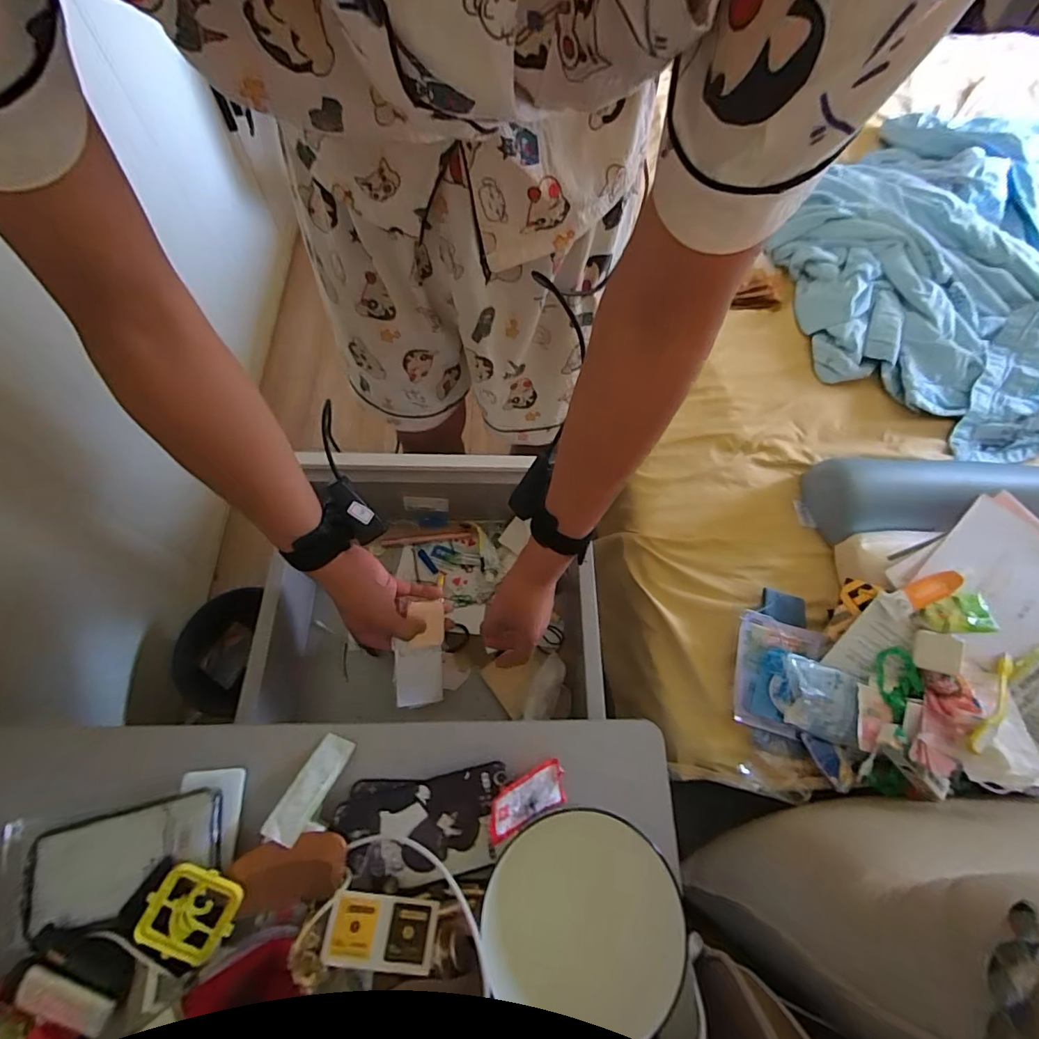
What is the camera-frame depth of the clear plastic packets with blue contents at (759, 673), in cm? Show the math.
Edges: (787, 624), (754, 729)
Real size across the line of sight ≈ 14.3 cm
Size in the image = sqrt((787 - 754)^2 + (729 - 624)^2) = 110 px
Focal length ≈ 500 px
Depth = focal length * real size / size in the image = 500 * 14.3 / 110 = 65.0 cm
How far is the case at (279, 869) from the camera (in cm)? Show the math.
Edges: (226, 874), (346, 843)
Real size across the line of sight ≈ 10.0 cm
Size in the image = sqrt((346 - 226)^2 + (874 - 843)^2) = 124 px
Depth = focal length * real size / size in the image = 500 * 10.0 / 124 = 40.3 cm
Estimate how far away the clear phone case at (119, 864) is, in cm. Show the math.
Edges: (24, 891), (221, 834)
Real size across the line of sight ≈ 16.7 cm
Size in the image = sqrt((221 - 24)^2 + (891 - 834)^2) = 205 px
Depth = focal length * real size / size in the image = 500 * 16.7 / 205 = 40.7 cm
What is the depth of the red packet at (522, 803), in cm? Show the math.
Edges: (488, 825), (563, 774)
Real size across the line of sight ≈ 7.9 cm
Size in the image = sqrt((563 - 488)^2 + (825 - 774)^2) = 91 px
Depth = focal length * real size / size in the image = 500 * 7.9 / 91 = 43.4 cm
